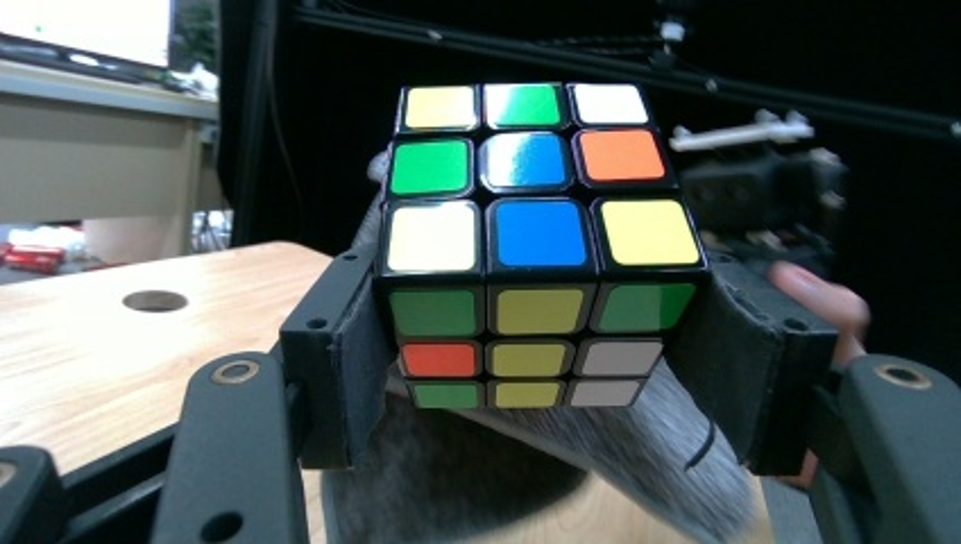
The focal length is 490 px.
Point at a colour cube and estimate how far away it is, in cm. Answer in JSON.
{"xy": [542, 275], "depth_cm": 8.3}
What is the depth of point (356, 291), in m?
0.084
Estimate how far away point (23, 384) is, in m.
0.294
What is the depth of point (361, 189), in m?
1.439
